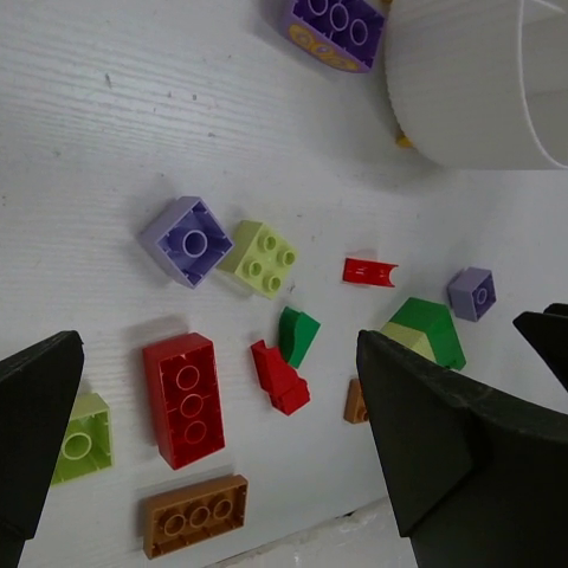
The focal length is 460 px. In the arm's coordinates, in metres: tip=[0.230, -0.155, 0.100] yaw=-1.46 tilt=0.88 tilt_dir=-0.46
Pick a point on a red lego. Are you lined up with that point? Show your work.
Red lego: at (179, 363)
Spot straight below the gripper: (118, 294)
Gap right in the image ~ 0.023 m
Gap up in the image ~ -0.035 m
Image right, in the arm's axes = (cos(yaw), sin(yaw)) = (cos(-1.46), sin(-1.46)) = (0.111, -0.994)
Image up, in the arm's axes = (-sin(yaw), cos(yaw)) = (0.994, 0.111)
Move = gap right * image right + gap up * image up = 0.023 * (0.111, -0.994) + (-0.035) * (0.994, 0.111) = (-0.032, -0.027) m
Target = tip + move = (0.230, -0.155) + (-0.032, -0.027) = (0.198, -0.182) m
Distance to move = sqrt((-0.032)**2 + (-0.027)**2) = 0.042 m
Lined up (within 0.02 m)? 0.042 >= 0.02, so no
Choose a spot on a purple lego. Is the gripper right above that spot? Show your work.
Purple lego: at (187, 241)
Spot straight below the gripper: (118, 294)
Gap right in the image ~ 0.032 m
Gap up in the image ~ 0.025 m
Image right, in the arm's axes = (cos(yaw), sin(yaw)) = (cos(-1.46), sin(-1.46)) = (0.111, -0.994)
Image up, in the arm's axes = (-sin(yaw), cos(yaw)) = (0.994, 0.111)
Move = gap right * image right + gap up * image up = 0.032 * (0.111, -0.994) + 0.025 * (0.994, 0.111) = (0.028, -0.029) m
Target = tip + move = (0.230, -0.155) + (0.028, -0.029) = (0.258, -0.184) m
Distance to move = sqrt(0.028**2 + (-0.029)**2) = 0.040 m
Lined up (within 0.02 m)? 0.040 >= 0.02, so no
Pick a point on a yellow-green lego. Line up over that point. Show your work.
Yellow-green lego: at (260, 260)
Spot straight below the gripper: (118, 294)
Gap right in the image ~ 0.072 m
Gap up in the image ~ 0.013 m
Image right, in the arm's axes = (cos(yaw), sin(yaw)) = (cos(-1.46), sin(-1.46)) = (0.111, -0.994)
Image up, in the arm's axes = (-sin(yaw), cos(yaw)) = (0.994, 0.111)
Move = gap right * image right + gap up * image up = 0.072 * (0.111, -0.994) + 0.013 * (0.994, 0.111) = (0.021, -0.070) m
Target = tip + move = (0.230, -0.155) + (0.021, -0.070) = (0.251, -0.225) m
Distance to move = sqrt(0.021**2 + (-0.070)**2) = 0.073 m
Already lined up (within 0.02 m)? 0.073 >= 0.02, so no
